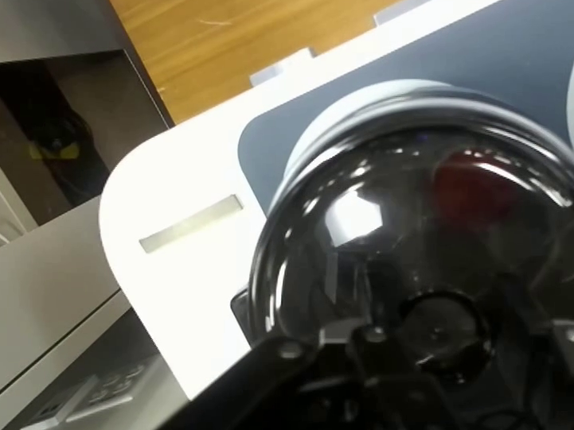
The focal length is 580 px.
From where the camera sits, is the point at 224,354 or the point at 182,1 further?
the point at 182,1

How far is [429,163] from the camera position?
0.174 m

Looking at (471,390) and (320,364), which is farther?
(471,390)

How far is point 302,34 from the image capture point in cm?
75.9

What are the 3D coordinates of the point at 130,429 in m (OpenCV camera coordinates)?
(-0.195, 0.269, 0.739)

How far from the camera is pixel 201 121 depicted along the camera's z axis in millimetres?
271

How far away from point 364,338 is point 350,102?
141 millimetres

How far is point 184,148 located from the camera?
0.278m

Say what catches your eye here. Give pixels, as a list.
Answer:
- glossy black lid [378,269]

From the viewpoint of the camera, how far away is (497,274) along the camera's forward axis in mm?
161

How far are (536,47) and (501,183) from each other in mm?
87

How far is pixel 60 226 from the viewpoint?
0.716 m

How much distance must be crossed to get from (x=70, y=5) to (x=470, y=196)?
914mm

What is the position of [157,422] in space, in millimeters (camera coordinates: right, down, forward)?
(-158, 255, 721)

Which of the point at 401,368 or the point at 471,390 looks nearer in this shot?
the point at 401,368

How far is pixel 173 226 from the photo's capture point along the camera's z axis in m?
0.294

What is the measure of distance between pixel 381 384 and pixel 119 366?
86.7cm

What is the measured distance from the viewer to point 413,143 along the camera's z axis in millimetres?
176
